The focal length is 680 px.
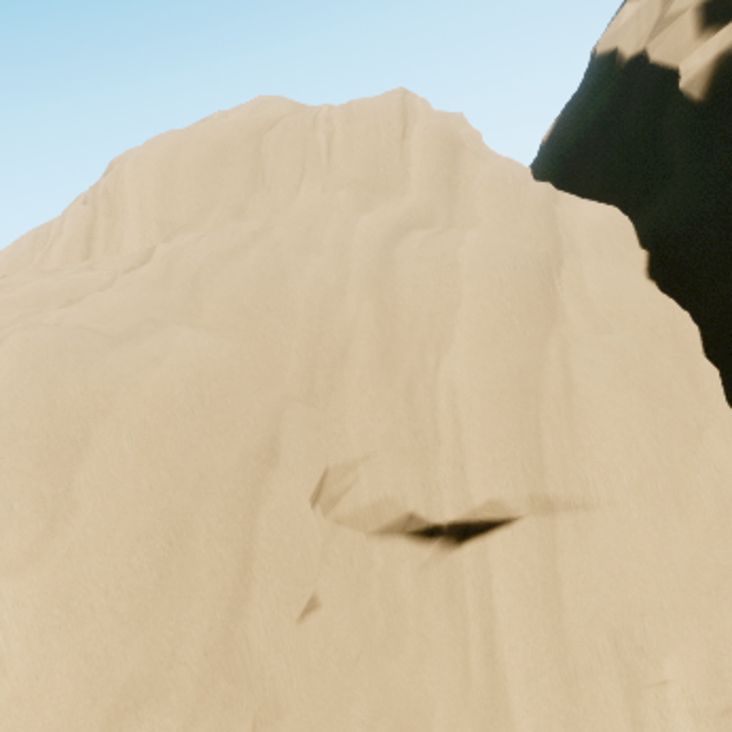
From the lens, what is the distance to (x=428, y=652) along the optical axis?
9.25 metres

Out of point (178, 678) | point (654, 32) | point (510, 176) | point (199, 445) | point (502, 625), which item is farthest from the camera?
point (654, 32)

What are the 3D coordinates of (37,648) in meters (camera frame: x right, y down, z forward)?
(-3.03, 2.56, 6.16)

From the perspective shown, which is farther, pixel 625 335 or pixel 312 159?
pixel 312 159

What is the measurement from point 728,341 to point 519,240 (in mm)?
3449

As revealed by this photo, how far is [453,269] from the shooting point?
1046 cm

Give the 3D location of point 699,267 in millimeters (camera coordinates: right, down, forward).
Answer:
(5456, -1779, 12507)

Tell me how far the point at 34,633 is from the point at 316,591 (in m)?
3.21

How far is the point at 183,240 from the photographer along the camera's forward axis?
11077mm

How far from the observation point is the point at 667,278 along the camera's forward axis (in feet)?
42.6

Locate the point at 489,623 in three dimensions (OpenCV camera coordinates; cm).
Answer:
(138, 304, 923)

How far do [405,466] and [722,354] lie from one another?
592 centimetres

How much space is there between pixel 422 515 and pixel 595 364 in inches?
123

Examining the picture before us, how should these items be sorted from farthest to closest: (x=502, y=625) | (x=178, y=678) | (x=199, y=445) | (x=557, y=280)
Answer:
(x=557, y=280), (x=502, y=625), (x=199, y=445), (x=178, y=678)

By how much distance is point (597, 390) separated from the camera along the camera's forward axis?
31.6 ft

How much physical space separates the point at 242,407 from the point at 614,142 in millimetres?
11419

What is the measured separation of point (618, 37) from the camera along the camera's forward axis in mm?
15824

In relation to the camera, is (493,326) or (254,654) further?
(493,326)

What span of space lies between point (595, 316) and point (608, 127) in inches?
279

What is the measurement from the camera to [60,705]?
6.11 meters

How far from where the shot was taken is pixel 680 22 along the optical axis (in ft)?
43.3

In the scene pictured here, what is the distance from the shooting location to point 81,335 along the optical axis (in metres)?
7.83

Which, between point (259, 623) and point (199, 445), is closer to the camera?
point (259, 623)
